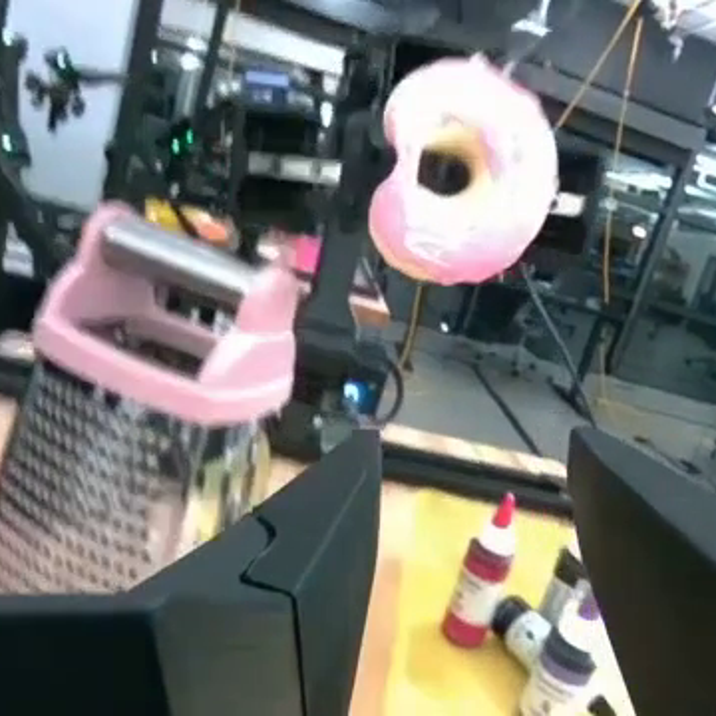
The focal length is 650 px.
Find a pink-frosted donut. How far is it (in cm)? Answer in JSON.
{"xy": [452, 239], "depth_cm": 25.2}
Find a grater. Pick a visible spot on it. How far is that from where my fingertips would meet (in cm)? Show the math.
Where the fingertips would meet: at (490, 463), depth ~ 10.9 cm
Grater: at (134, 470), depth ~ 28.5 cm
Ahead = object depth - fingertip depth = 28.5 - 10.9 = 17.6 cm
Right of the fingertips ~ -14.0 cm
Down from the fingertips ~ 3.3 cm
Distance = sqrt(ahead**2 + right**2 + down**2) = sqrt(17.6**2 + (-14.0)**2 + 3.3**2) = 22.7 cm
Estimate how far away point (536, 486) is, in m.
0.808
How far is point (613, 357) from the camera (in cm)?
521.7
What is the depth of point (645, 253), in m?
4.984
